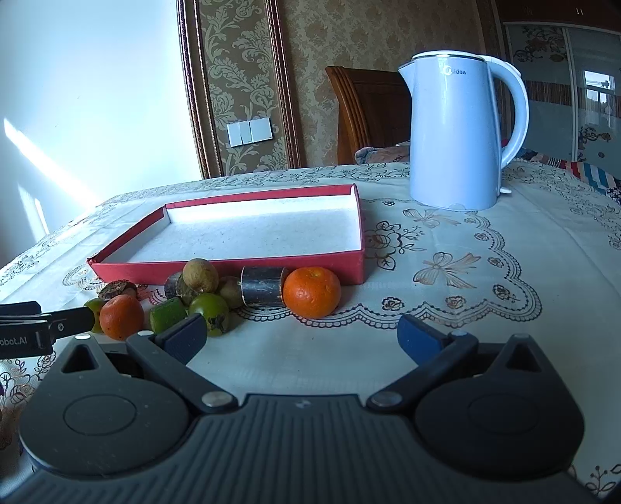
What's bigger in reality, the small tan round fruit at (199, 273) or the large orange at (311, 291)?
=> The large orange
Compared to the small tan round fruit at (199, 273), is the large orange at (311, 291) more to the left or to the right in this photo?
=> Right
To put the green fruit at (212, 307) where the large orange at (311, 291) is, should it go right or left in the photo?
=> Right
